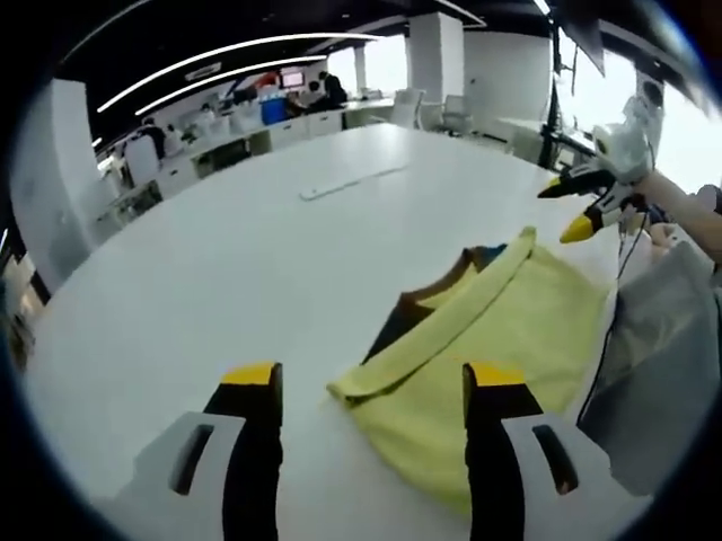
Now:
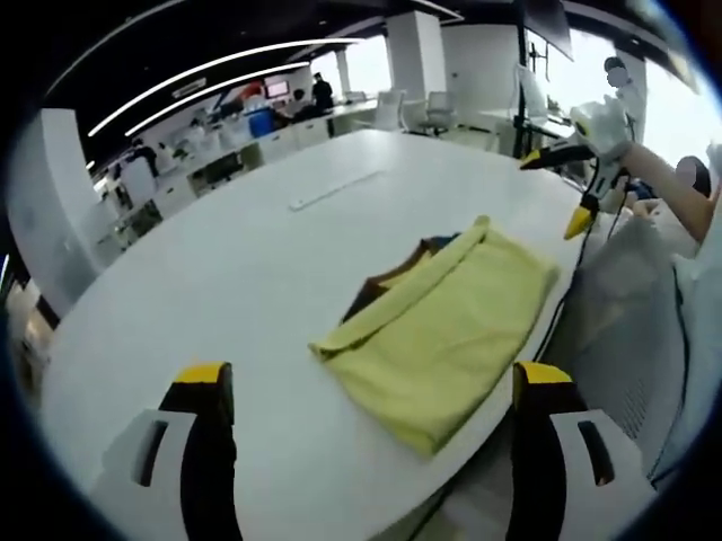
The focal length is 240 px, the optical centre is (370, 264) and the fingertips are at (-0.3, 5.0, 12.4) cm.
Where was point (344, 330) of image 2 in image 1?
[375, 369]
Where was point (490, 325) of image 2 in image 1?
[545, 361]
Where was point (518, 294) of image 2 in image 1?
[572, 325]
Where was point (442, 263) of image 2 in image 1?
[492, 281]
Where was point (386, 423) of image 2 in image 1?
[424, 490]
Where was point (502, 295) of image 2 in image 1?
[554, 325]
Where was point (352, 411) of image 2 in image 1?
[383, 475]
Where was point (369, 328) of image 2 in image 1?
[407, 367]
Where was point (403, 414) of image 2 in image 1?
[445, 477]
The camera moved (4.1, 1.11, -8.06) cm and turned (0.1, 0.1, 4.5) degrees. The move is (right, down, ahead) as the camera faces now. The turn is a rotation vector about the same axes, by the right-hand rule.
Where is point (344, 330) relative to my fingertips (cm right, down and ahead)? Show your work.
In image 1: (375, 369)
Lens distortion: small
With the camera's turn undone = (375, 369) rotated by (-0.1, -0.1, -4.5) degrees = (383, 369)
Shift in x = 383 − 344 = 39 px
Pixels from centre = 383 − 370 = 13 px
Depth = (focal length × move right − pixels from centre × move ahead) ÷ shift = (240 × 4.1 − 13 × (-8.06)) ÷ 39 = (984 − (-104.78)) ÷ 39 = 1088.78 ÷ 39 = 27.9 cm
Right of the camera ≈ -3.1 cm
Down from the camera ≈ 8.0 cm
From the fingertips = (right, down, depth) − fingertips = (-3.1, 8.0, 27.9) − (-0.3, 5.0, 12.4) = (-2.8, 3.0, 15.5) cm
Would the fingertips close on that exact spot? no
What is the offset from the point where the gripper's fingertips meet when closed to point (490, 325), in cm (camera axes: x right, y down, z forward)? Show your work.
In image 1: (545, 361)
Lens distortion: too large to triangulate
Depth by eye ≈ 26.2 cm
Right of the camera ≈ 14.8 cm
Down from the camera ≈ 7.5 cm
From the fingertips = (right, down, depth) − fingertips = (14.8, 7.5, 26.2) − (-0.3, 5.0, 12.4) = (15.1, 2.5, 13.8) cm
Would the fingertips close on that exact spot? no
